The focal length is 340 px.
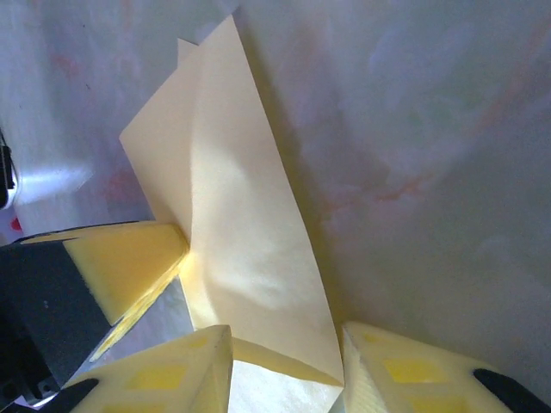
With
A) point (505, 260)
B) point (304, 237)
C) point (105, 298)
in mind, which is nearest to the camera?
point (505, 260)

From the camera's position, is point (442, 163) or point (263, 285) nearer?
point (442, 163)

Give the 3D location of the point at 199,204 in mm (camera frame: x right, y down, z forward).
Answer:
(-30, -1, 128)

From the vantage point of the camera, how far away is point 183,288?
158 mm

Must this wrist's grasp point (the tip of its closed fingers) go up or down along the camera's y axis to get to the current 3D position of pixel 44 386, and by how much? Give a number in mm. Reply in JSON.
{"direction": "down", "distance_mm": 35}

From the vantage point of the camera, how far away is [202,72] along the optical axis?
110 millimetres

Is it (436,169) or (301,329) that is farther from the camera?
(301,329)

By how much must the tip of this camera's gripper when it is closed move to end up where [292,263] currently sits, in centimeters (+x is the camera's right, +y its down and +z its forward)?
(0.3, -1.9, 1.1)

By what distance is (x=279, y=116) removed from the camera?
9.2 cm

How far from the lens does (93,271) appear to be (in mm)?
119

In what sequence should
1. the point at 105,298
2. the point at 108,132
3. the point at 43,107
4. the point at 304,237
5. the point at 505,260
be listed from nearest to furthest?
1. the point at 505,260
2. the point at 304,237
3. the point at 105,298
4. the point at 108,132
5. the point at 43,107

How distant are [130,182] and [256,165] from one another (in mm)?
101

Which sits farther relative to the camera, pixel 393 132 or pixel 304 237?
pixel 304 237

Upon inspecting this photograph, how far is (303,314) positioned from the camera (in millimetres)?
107

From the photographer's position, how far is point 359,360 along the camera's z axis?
70 mm

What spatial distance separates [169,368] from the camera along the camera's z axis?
0.071 m

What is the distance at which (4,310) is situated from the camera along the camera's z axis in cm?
12.8

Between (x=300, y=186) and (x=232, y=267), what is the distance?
4.6 cm

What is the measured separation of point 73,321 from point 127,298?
21mm

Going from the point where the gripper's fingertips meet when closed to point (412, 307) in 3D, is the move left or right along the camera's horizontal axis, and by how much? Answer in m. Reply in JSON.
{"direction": "right", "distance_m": 0.031}

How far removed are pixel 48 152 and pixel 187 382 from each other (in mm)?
291

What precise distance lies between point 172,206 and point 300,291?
7.2 centimetres

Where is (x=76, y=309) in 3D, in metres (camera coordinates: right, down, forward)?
(-0.073, 0.037, 0.120)

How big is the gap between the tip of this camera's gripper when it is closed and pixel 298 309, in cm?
1.6

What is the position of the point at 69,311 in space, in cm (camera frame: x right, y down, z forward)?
(-7.6, 3.8, 12.0)

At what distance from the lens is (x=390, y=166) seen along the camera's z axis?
74mm

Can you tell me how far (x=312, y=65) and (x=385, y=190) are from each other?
34mm
